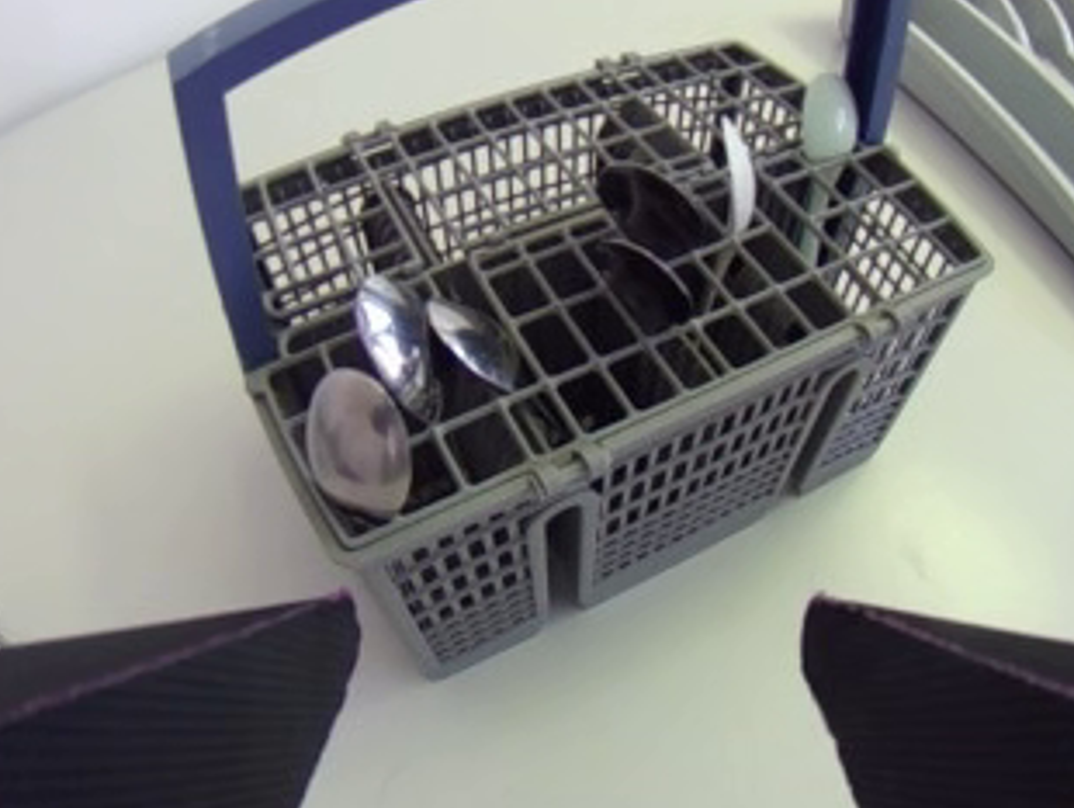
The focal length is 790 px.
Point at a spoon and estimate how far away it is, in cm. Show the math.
Location: (355, 428)
Opposite edges: (358, 372), (358, 508)
Apparent size = 508 - 372 = 136 px
Actual size: about 3.0 cm
Depth = focal length * actual size / apparent size = 790 * 3.0 / 136 = 17.4 cm
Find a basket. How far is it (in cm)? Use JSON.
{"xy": [663, 428], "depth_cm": 19.2}
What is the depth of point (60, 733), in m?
0.05
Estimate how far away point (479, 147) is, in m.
0.25
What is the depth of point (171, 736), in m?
0.06
